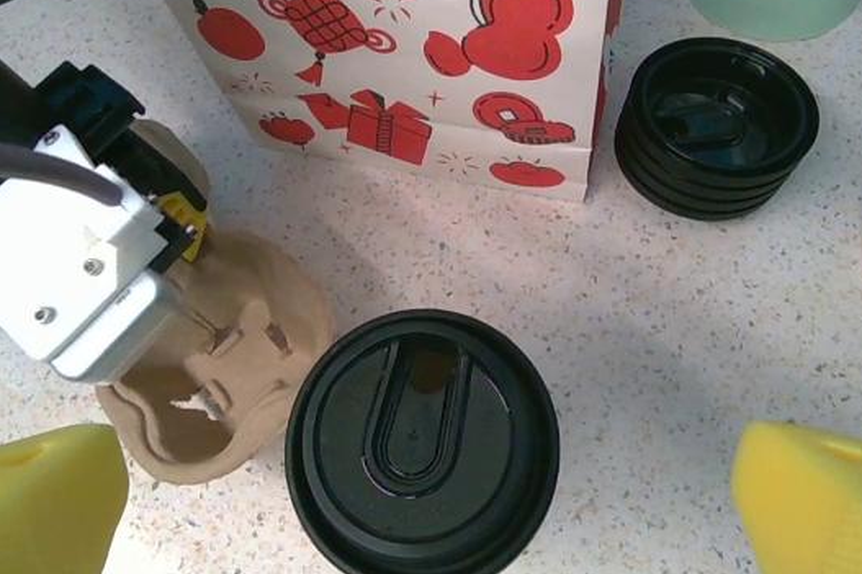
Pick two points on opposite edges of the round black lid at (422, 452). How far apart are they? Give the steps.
True size ≈ 8.6 cm
Edge pixels: (285, 452), (558, 452)
Apparent size = 558 - 285 = 273 px
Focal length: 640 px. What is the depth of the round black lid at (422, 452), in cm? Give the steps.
Distance from the camera = focal length · true size / apparent size = 640 · 8.6 / 273 = 20.2 cm
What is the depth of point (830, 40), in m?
0.393
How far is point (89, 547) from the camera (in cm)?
8.5
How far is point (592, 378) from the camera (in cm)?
31.4
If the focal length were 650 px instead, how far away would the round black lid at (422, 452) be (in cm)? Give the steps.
Distance from the camera = focal length · true size / apparent size = 650 · 8.6 / 273 = 20.5 cm
